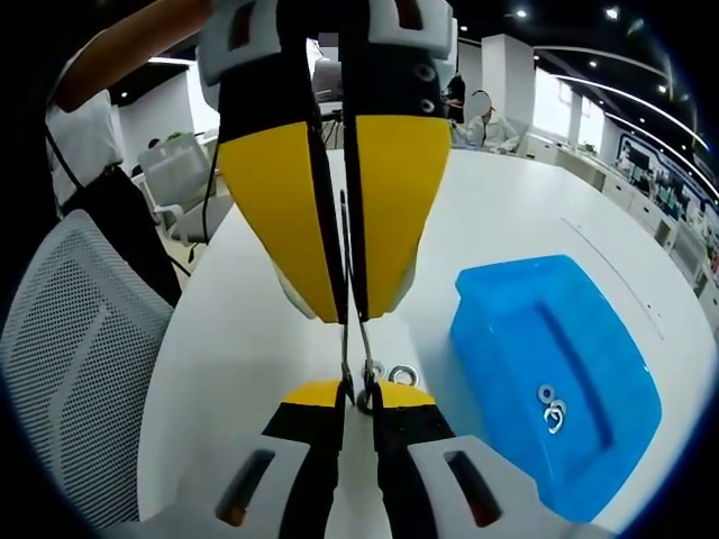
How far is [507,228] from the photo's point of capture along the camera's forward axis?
0.272 metres

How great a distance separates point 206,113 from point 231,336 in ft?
16.175

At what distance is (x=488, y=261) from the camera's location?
8.76 inches

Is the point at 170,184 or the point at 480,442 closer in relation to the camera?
the point at 480,442

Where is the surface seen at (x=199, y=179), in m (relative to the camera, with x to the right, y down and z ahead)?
(-1.027, -0.608, 1.165)

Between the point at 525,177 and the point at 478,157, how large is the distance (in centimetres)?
16.9

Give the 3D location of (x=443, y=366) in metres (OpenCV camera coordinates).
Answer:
(0.054, 0.061, 0.142)

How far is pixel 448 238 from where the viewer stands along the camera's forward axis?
253 millimetres

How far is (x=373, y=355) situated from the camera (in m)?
0.152

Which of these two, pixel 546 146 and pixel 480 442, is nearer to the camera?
pixel 480 442

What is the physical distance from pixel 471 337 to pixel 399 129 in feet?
0.397

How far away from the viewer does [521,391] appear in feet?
0.255

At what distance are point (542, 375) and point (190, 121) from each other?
17.319 ft

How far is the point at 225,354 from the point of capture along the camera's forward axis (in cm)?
15.2

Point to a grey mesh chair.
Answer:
[67,359]

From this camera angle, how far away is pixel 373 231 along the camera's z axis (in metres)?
0.050

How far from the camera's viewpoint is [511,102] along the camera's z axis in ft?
8.428

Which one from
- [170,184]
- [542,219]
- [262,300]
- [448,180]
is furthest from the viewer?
[170,184]
